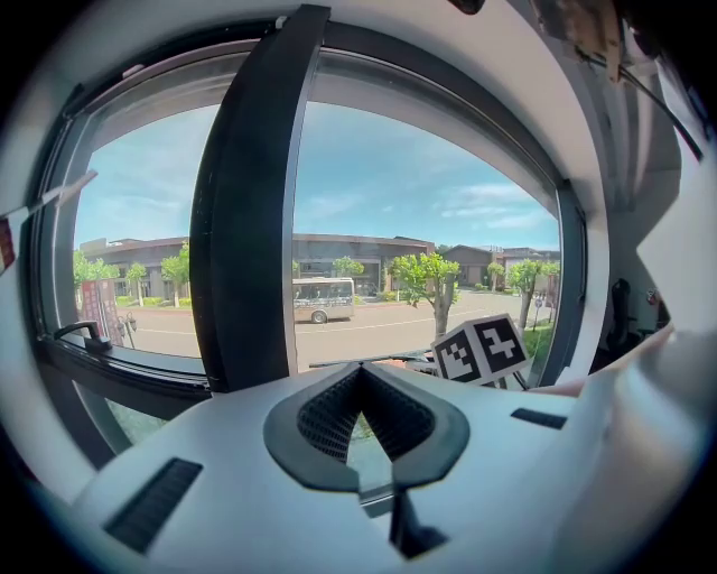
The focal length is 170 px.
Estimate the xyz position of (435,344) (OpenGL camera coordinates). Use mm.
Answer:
(100, -78, -198)

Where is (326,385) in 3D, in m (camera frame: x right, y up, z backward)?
(-0.015, -0.051, -0.077)

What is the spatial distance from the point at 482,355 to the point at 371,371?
13.1cm

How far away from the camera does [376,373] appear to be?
3.55 inches

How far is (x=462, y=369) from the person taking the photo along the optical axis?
0.15 m

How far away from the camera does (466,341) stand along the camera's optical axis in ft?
0.52

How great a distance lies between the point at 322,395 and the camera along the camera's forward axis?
70mm

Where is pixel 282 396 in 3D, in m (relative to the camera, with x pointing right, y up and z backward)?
(-0.032, -0.049, -0.063)

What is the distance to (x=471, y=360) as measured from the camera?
147mm

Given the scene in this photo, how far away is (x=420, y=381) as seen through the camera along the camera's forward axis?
0.08 metres

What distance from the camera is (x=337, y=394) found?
8.0cm

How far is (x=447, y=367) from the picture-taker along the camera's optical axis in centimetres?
17.3

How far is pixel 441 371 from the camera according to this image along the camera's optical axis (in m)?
0.18
